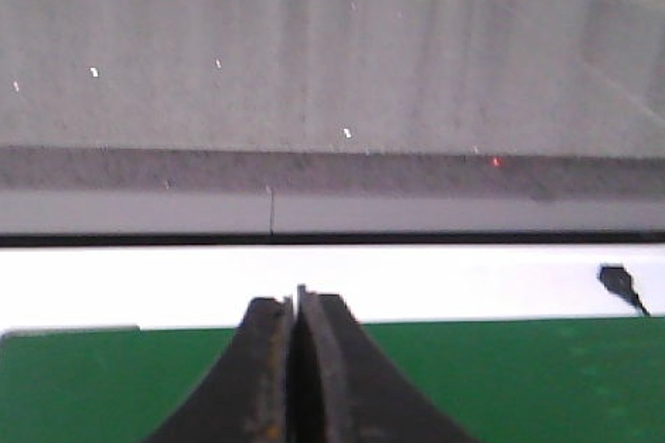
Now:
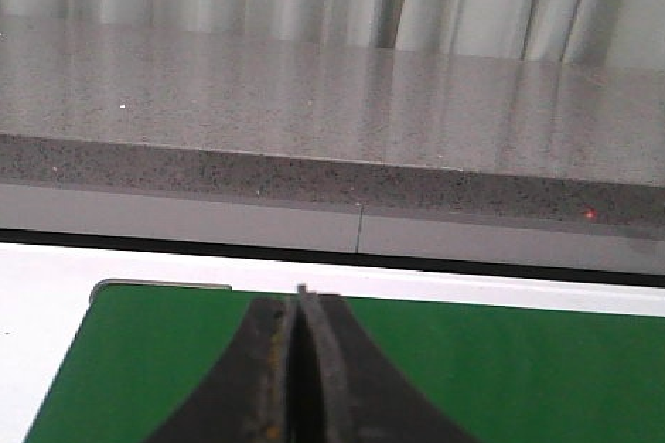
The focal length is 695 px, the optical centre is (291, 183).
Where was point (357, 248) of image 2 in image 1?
[271, 228]
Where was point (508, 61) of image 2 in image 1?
out of view
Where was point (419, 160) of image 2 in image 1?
[327, 141]
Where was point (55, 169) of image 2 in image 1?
out of view
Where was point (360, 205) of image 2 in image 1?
[270, 190]
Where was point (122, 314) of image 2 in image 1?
[26, 375]
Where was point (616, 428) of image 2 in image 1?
out of view
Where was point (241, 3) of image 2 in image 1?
out of view
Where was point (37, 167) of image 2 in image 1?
out of view
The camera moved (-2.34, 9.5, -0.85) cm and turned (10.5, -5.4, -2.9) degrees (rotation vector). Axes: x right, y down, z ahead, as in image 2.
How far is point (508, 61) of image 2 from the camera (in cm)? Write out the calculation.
In image 1: out of view, so can't triangulate
Estimated depth ≈ 113.5 cm
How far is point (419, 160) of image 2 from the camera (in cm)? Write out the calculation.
In image 1: (327, 141)
Lens distortion: small
With the camera's turn undone = (327, 141) rotated by (-10.5, 5.4, 2.9) degrees = (393, 273)
Disparity in y = 273 - 160 = 113 px
Pixels from centre = 273 - 183 = 90 px
Depth = (focal length · move down - pixels from centre · move ahead) / disparity = (695 · 9.5 - 90 · (-0.85)) / 113 = (6602.5 - (-76.5)) / 113 = 6679 / 113 = 59.1 cm
